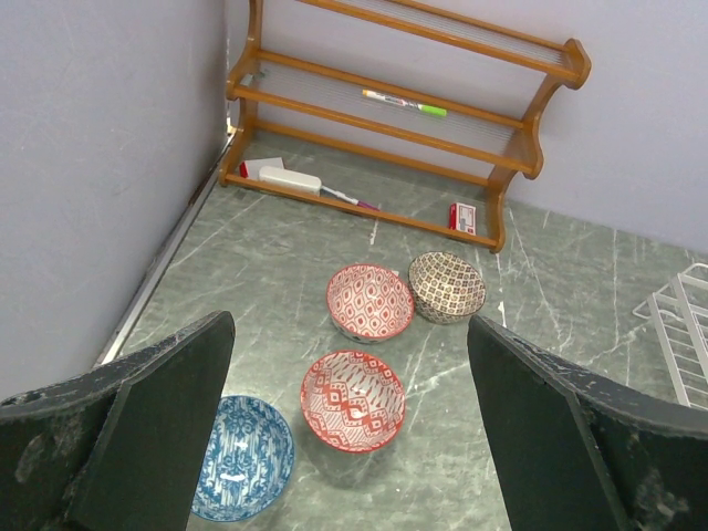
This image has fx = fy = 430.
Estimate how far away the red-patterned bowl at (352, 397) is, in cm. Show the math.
Real size ~ 11.2 cm
Edge pixels: (352, 351), (352, 451)
Size in the image = 451 - 351 = 100 px
Distance = focal length * real size / size in the image = 430 * 11.2 / 100 = 48.2 cm
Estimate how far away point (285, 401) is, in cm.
52.1
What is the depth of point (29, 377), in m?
0.408
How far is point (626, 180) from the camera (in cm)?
81.1
